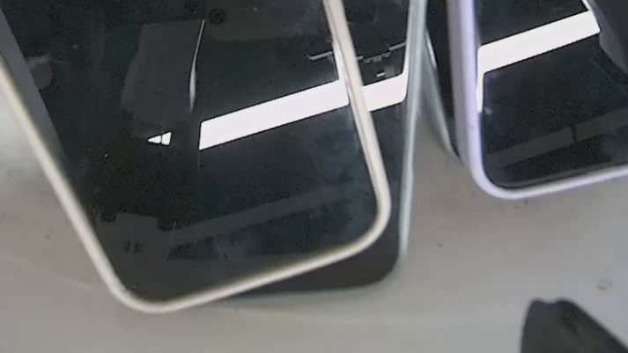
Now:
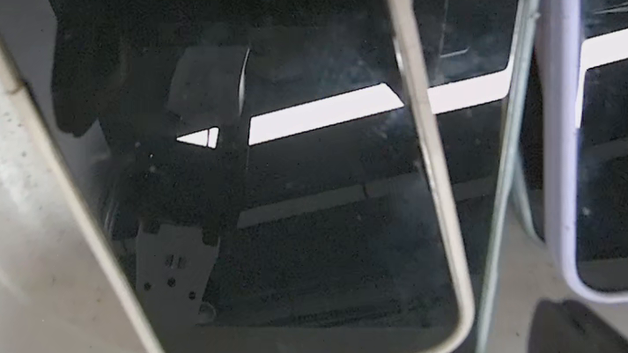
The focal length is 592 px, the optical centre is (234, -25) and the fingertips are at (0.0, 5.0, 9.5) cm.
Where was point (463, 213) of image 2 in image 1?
[379, 119]
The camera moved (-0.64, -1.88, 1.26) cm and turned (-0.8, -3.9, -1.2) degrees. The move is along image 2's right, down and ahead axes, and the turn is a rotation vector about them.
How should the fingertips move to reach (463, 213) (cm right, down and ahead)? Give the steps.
In image 1: (379, 119)
Lens distortion: small
Corrected for the turn = (379, 119) rotated by (0.8, 3.9, 1.2) degrees = (419, 116)
Parallax in y = 116 − 213 = -97 px
Pixels from centre = 116 − (-25) = 141 px
Depth = (focal length × move down − pixels from centre × move ahead) / parallax = (592 × (-1.88) − 141 × 1.26) / (-97) = (-1112.96 − 177.66) / (-97) = -1290.62 / (-97) = 13.3 cm
Right of the camera ≈ 5.1 cm
Down from the camera ≈ 5.0 cm
Offset = (right, down, depth) − fingertips = (5.1, 5.0, 13.3) − (0.0, 5.0, 9.5) = (5.1, 0.0, 3.8) cm
Is that point where the fingertips would close? no
